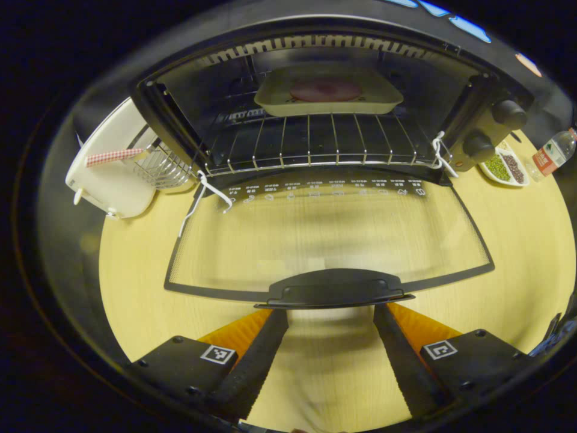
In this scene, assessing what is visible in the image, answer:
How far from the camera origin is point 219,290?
179 millimetres

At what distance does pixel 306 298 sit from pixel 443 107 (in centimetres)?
22.7

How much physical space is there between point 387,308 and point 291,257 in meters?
0.10

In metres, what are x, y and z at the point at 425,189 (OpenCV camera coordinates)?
(0.164, -0.039, 0.187)

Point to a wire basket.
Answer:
(169,169)

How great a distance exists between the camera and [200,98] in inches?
5.87

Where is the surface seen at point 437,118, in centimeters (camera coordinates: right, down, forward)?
(14.4, -11.7, 12.6)

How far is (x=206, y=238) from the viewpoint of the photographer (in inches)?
8.28

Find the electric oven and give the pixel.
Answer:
(329,91)

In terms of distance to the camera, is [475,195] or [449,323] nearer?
[449,323]

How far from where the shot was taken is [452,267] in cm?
14.1

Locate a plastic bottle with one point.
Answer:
(549, 153)

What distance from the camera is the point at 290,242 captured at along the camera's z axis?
190mm

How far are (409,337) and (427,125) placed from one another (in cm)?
22.5

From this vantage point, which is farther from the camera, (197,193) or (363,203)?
(197,193)

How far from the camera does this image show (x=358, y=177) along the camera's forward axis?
0.687ft

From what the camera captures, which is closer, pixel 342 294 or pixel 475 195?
pixel 342 294

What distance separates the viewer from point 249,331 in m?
0.10

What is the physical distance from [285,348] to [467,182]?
327 mm

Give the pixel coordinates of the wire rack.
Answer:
[311,142]

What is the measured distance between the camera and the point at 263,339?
0.09 metres

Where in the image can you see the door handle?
(336, 288)

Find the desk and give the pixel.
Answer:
[516,228]
